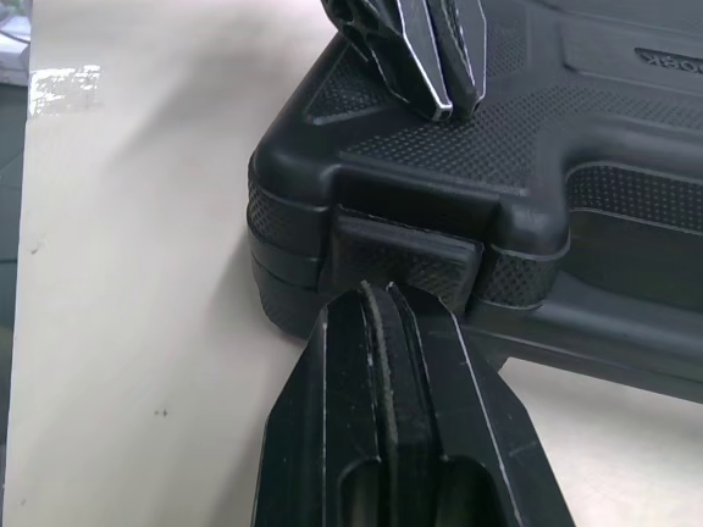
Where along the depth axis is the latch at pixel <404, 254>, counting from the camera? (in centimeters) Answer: 9.7
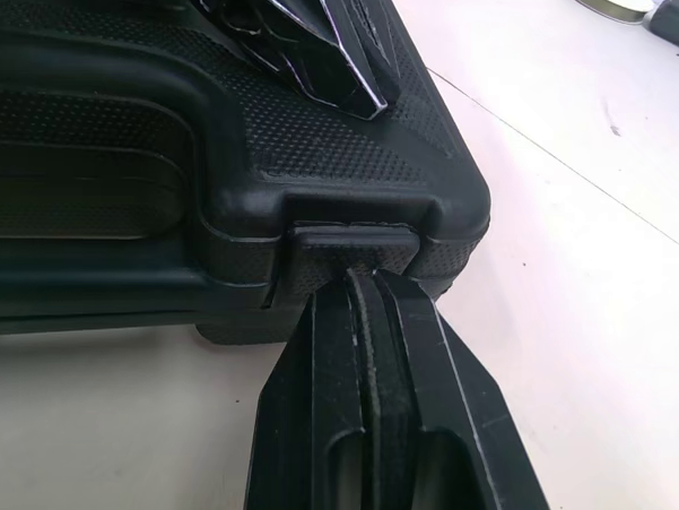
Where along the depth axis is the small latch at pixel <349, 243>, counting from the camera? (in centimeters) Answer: 8.7
